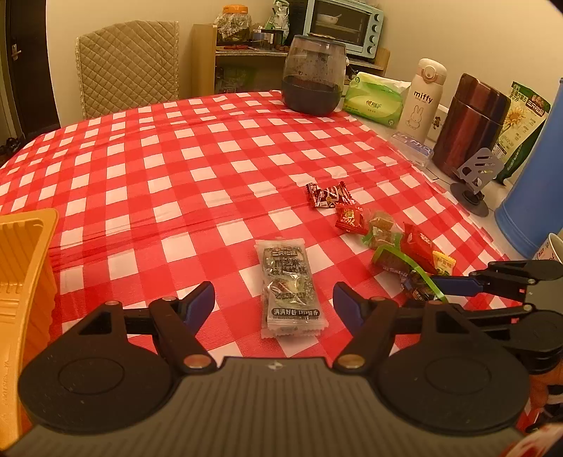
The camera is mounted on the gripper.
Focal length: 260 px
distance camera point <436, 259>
24.1 cm.
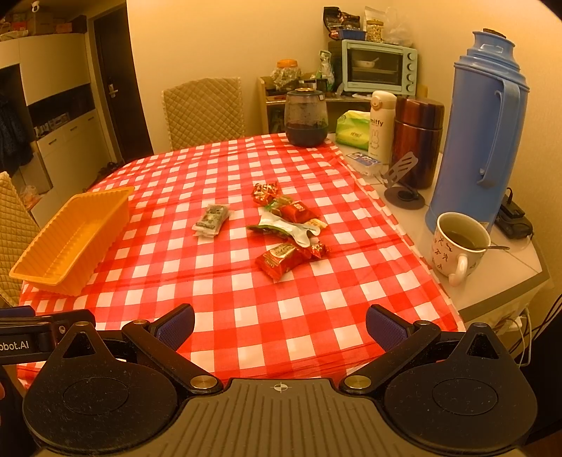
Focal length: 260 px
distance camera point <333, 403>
5.0 cm.
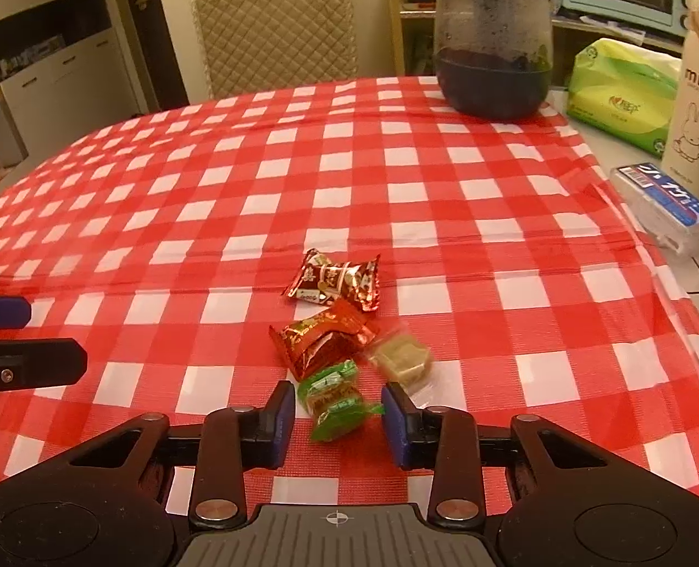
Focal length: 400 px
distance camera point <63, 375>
13.3 cm.
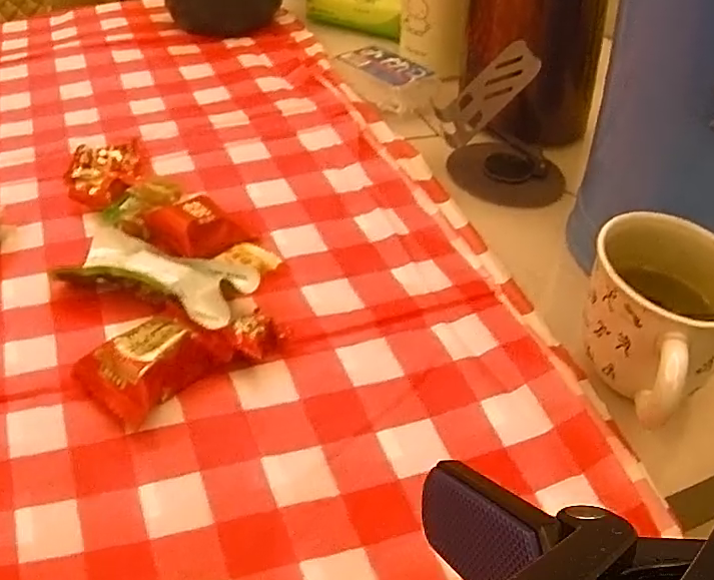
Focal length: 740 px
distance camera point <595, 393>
37.6 cm.
